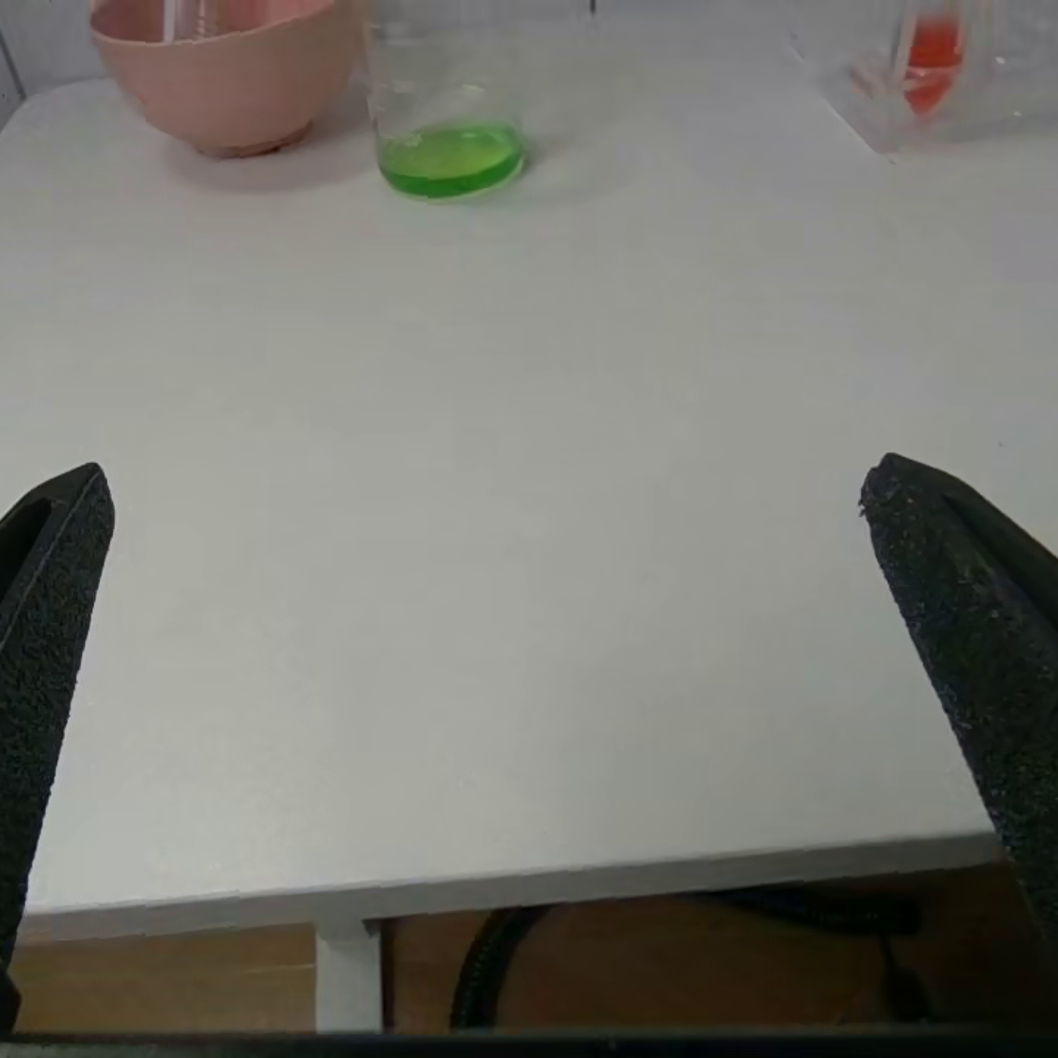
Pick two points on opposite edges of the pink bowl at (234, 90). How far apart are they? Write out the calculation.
True span ≈ 12.3 cm
Edge pixels: (113, 78), (347, 78)
Span in pixels = 347 − 113 = 234 px
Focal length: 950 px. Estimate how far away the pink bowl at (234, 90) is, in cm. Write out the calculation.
Depth = focal length × true span / span in pixels = 950 × 12.3 / 234 = 49.9 cm
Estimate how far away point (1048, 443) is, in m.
0.302
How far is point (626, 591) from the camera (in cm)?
27.9
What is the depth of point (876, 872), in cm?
22.5
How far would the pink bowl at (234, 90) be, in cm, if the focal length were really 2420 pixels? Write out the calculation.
Depth = focal length × true span / span in pixels = 2420 × 12.3 / 234 = 127.2 cm
